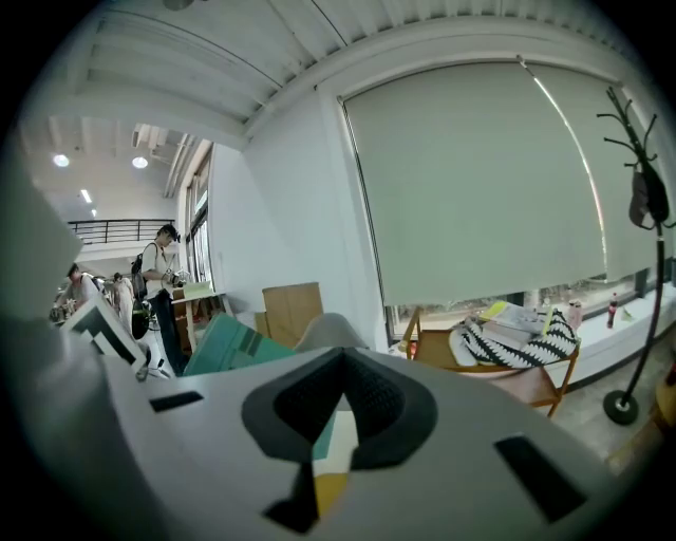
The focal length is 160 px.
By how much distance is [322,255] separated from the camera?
1.044 m

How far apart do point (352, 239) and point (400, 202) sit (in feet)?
1.418

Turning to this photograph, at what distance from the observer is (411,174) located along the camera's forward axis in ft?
3.004

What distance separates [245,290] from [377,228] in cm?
147.8

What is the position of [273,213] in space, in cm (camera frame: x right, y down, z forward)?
(-59.1, -49.4, 124.6)

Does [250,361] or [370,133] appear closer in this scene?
[250,361]

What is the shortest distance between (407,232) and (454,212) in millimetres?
326

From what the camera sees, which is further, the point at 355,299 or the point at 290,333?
the point at 290,333

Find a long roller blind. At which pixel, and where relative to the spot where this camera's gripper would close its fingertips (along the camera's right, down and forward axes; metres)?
(475, 190), offset (0.818, -0.550, 0.635)

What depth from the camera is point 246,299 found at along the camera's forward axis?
158.6cm

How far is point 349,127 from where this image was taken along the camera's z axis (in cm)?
104.8

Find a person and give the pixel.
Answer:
(163, 263)

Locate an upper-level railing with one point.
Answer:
[106, 225]

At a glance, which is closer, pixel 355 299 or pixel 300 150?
pixel 355 299

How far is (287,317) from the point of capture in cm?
122.5

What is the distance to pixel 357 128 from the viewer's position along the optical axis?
3.365 feet

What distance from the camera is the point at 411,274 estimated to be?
996mm

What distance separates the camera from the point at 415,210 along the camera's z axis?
93.8 cm

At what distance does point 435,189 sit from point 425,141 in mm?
369

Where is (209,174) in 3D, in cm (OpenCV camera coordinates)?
(-226.2, -165.5, 199.2)
